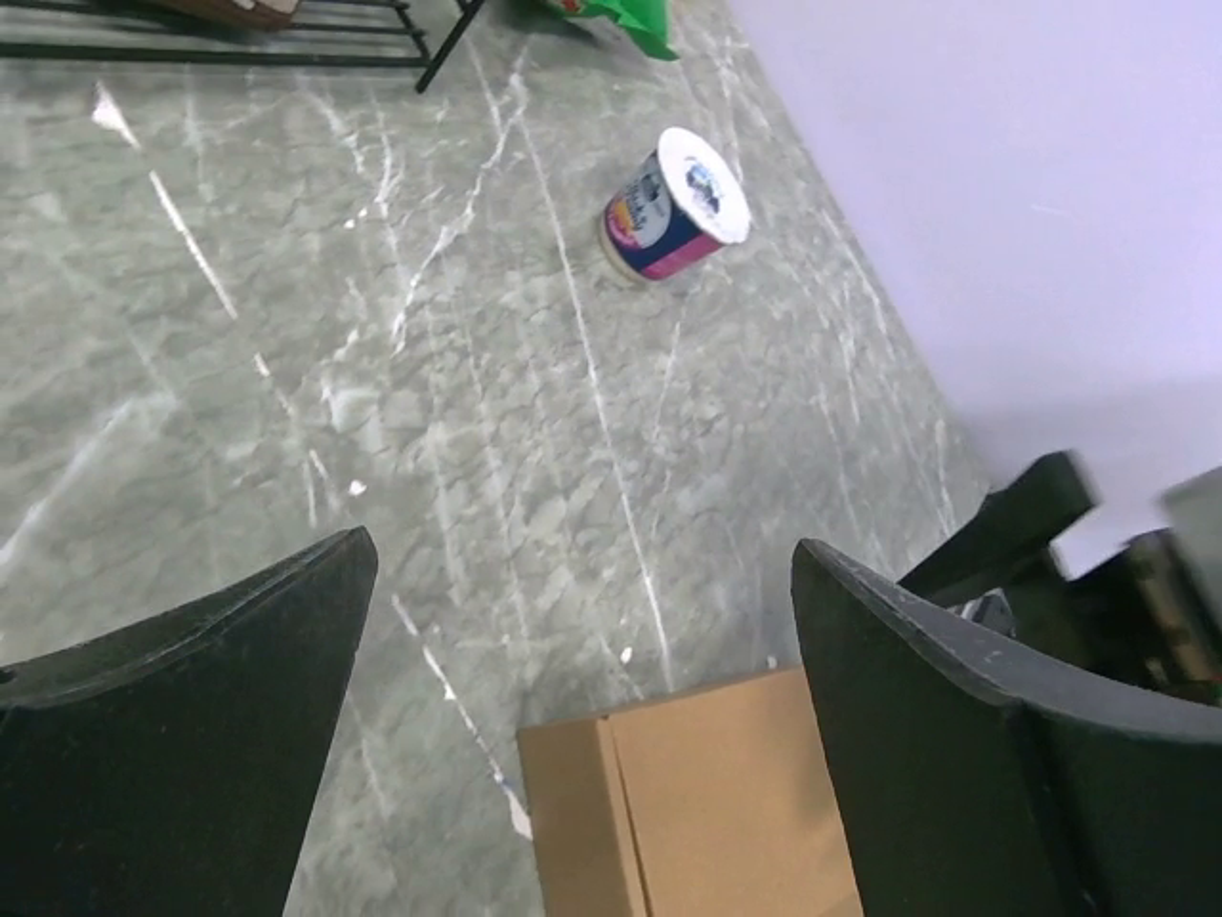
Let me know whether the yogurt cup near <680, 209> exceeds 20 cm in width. no
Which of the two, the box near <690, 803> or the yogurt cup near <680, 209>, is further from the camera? the yogurt cup
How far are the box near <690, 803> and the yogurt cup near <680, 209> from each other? roughly 28.2 cm
